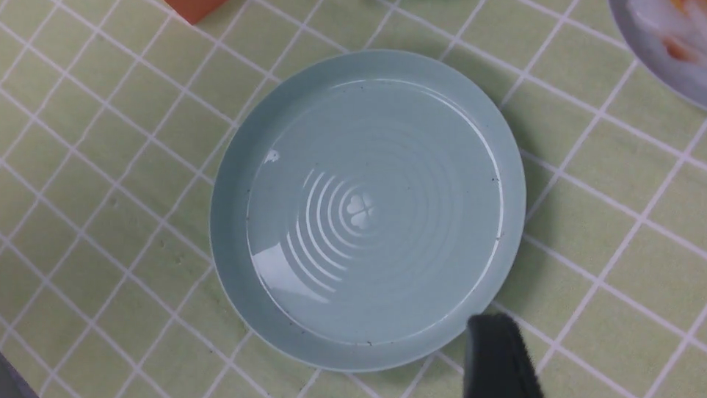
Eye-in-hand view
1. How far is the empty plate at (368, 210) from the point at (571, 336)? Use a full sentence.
The vector from the empty plate at (368, 210) to the point at (571, 336) has a length of 13.1 cm.
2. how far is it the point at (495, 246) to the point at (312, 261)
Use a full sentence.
The real-world distance between the point at (495, 246) and the point at (312, 261) is approximately 10.8 cm.
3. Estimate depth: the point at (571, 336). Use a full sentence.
The point at (571, 336) appears at a camera distance of 34.2 cm.
